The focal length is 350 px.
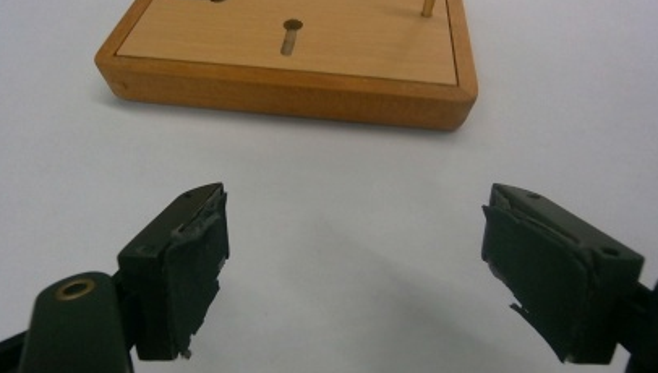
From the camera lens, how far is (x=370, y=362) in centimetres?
11.7

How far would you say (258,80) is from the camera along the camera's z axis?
155 millimetres

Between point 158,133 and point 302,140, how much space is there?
6.9 centimetres

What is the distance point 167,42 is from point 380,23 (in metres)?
0.105

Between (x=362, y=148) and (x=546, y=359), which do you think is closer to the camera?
(x=546, y=359)

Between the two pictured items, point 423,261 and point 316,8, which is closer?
point 423,261

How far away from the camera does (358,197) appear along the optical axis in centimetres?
15.1

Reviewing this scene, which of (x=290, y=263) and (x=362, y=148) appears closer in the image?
(x=290, y=263)

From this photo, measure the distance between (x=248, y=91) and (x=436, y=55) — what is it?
0.294ft

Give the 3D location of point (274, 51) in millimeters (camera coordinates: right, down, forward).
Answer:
(-26, -64, 165)

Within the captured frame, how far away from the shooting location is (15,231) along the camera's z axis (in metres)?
0.137

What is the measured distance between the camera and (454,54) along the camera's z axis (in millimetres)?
167

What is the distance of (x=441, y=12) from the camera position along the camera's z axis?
7.32 inches

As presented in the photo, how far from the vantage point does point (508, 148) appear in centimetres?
16.9

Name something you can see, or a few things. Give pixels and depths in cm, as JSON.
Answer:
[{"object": "wooden board", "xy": [299, 46], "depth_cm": 16.7}]

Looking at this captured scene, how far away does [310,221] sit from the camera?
0.474 feet

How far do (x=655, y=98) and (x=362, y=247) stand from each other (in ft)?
0.613

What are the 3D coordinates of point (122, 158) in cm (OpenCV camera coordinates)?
(-9.4, -1.3, 15.8)
